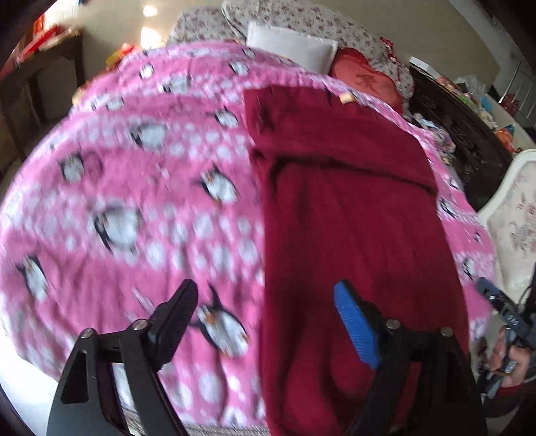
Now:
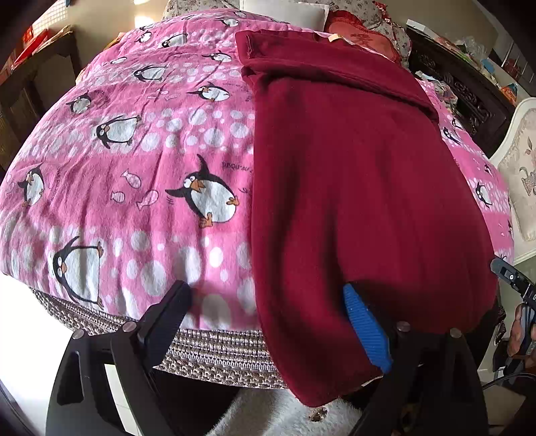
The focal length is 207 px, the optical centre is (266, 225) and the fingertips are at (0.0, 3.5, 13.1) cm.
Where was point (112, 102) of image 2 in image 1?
[108, 177]
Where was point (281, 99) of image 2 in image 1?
[290, 201]
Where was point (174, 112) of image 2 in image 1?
[177, 212]
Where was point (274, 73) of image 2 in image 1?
[284, 158]
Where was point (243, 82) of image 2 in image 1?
[250, 168]
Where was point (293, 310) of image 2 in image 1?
[295, 423]
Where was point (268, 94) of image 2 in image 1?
[276, 194]
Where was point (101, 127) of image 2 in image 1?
[98, 218]
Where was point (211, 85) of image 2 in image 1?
[216, 170]
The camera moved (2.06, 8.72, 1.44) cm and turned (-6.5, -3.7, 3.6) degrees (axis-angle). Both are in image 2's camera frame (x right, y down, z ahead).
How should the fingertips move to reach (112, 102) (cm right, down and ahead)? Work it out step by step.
Same point in image 1: (108, 177)
Lens distortion: too large to triangulate
Depth by eye: about 16.8 cm
Right of the camera: about -19.2 cm
Down from the camera: about -15.2 cm
Offset = (right, down, depth) - fingertips = (-19.2, -15.2, 16.8) - (0.0, 3.5, 13.1) = (-19.2, -18.7, 3.7) cm
If I closed now, would that point be between the fingertips? no
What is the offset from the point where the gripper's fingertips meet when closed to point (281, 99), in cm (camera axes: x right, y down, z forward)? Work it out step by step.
Same point in image 1: (290, 201)
Lens distortion: too large to triangulate
Depth by eye: about 18.5 cm
Right of the camera: about 1.6 cm
Down from the camera: about -13.1 cm
Offset = (right, down, depth) - fingertips = (1.6, -13.1, 18.5) - (0.0, 3.5, 13.1) = (1.6, -16.6, 5.4) cm
If I closed now, would that point be between the fingertips? no
